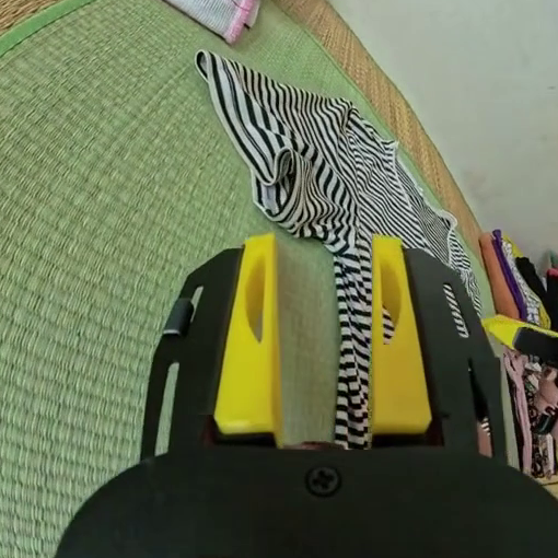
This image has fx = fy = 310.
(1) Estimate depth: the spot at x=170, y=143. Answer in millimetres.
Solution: 219mm
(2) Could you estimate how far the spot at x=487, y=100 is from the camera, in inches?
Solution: 28.5in
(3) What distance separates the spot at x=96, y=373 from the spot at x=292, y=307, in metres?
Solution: 0.163m
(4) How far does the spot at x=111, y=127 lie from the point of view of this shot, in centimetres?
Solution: 18.5cm
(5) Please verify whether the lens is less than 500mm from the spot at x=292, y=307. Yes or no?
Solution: yes
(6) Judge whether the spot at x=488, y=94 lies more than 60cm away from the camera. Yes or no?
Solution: yes
